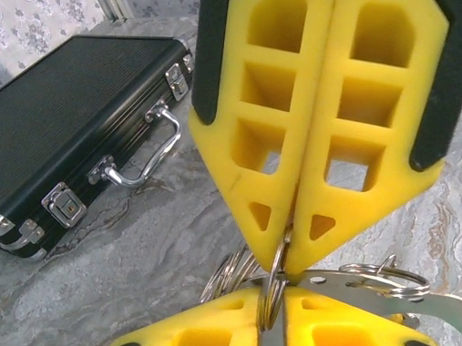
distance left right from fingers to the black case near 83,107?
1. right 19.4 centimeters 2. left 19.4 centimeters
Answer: 2. left 19.4 centimeters
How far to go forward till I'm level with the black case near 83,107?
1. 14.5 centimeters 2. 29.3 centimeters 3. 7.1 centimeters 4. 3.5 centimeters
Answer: 2. 29.3 centimeters
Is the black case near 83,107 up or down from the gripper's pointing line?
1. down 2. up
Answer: 1. down
